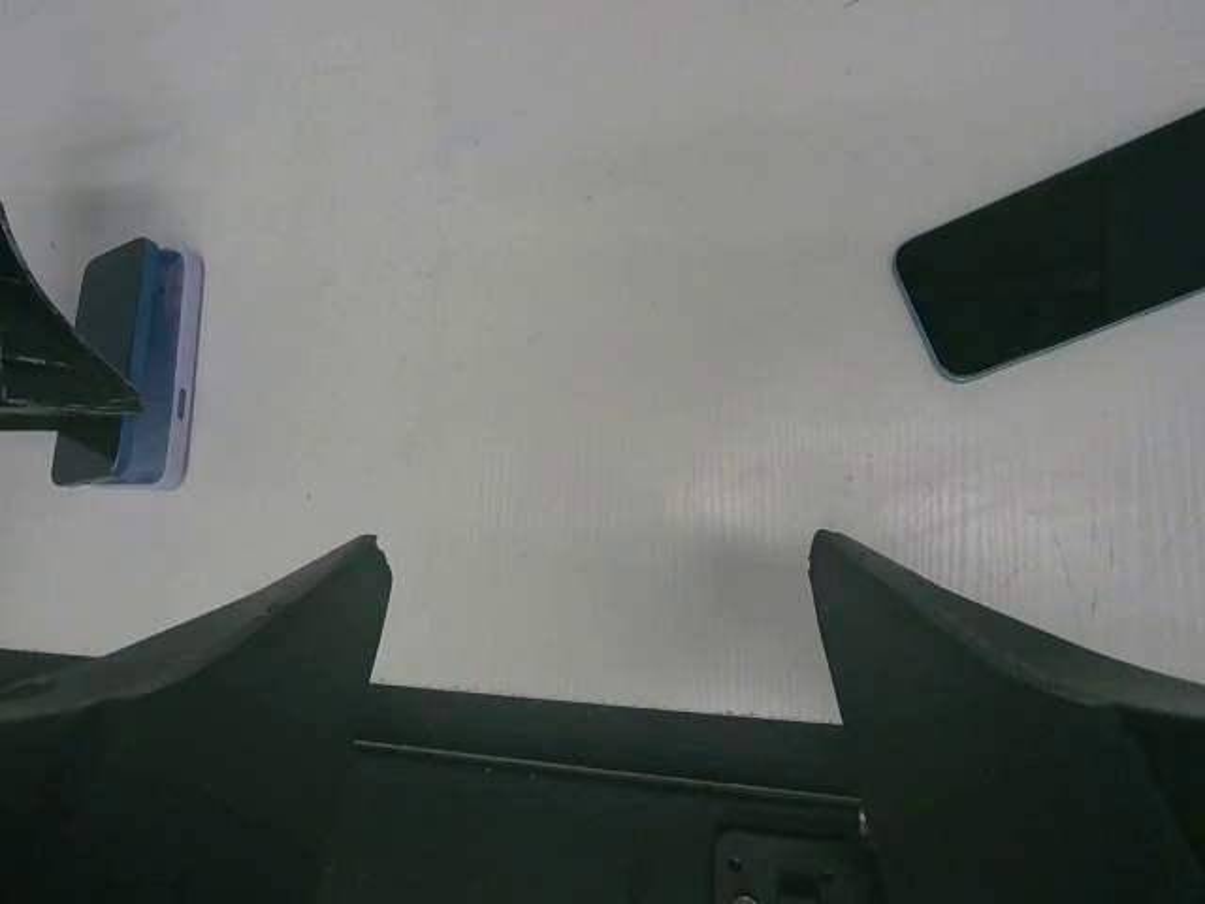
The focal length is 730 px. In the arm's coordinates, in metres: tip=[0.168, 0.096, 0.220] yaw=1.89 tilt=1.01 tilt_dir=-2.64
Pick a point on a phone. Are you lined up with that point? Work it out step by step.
Phone: at (1098, 245)
Where the gripper would land if lowered straight down: (722, 540)
Error right in the image ≈ 0.168 m
Error up in the image ≈ 0.127 m
Image right, in the arm's axes = (cos(yaw), sin(yaw)) = (cos(1.89), sin(1.89)) = (-0.314, 0.949)
Image up, in the arm's axes = (-sin(yaw), cos(yaw)) = (-0.949, -0.314)
Move = error right * image right + error up * image up = 0.168 * (-0.314, 0.949) + 0.127 * (-0.949, -0.314) = (-0.173, 0.120) m
Goal = tip + move = (0.168, 0.096) + (-0.173, 0.120) = (-0.005, 0.216) m
Length of the move = sqrt((-0.173)^2 + 0.120^2) = 0.211 m
Lined up (within 0.02 m)? 0.211 >= 0.02, so no
